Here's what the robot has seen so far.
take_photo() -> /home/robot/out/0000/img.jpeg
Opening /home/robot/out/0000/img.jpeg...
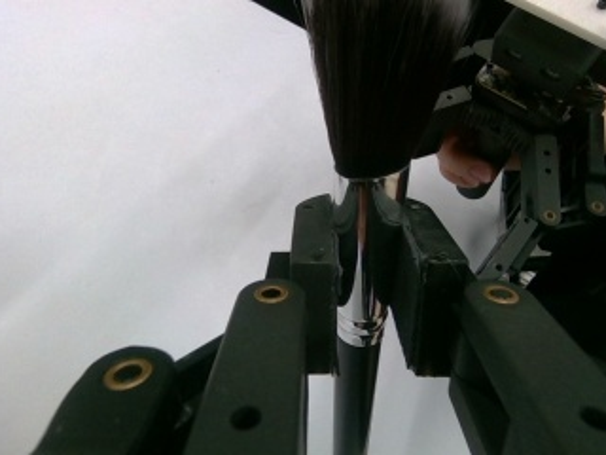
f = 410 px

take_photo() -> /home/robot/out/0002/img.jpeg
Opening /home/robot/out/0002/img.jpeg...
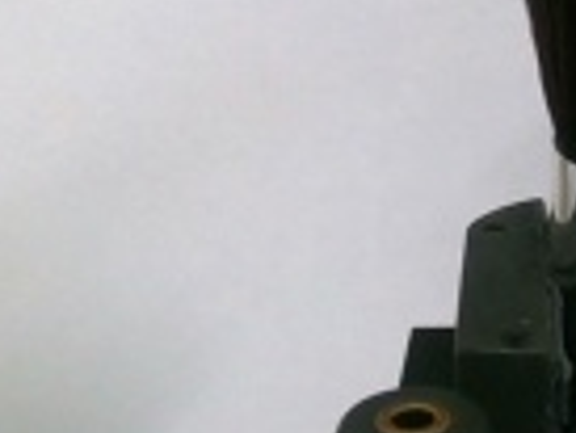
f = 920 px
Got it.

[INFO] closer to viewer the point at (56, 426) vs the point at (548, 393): point at (548, 393)
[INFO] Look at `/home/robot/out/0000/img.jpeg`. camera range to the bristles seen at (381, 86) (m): 0.072
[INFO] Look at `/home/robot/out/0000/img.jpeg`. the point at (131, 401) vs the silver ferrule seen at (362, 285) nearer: point at (131, 401)
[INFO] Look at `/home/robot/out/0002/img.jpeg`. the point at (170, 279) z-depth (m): 0.314
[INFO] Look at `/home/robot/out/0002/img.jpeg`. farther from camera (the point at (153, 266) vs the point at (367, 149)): point at (367, 149)
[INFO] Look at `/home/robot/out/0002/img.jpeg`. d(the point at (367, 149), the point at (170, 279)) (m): 0.099
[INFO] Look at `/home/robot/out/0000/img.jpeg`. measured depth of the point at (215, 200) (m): 0.299
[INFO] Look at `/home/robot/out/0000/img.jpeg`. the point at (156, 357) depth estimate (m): 0.065
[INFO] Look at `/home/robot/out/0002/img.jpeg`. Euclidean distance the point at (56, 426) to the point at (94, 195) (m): 0.088
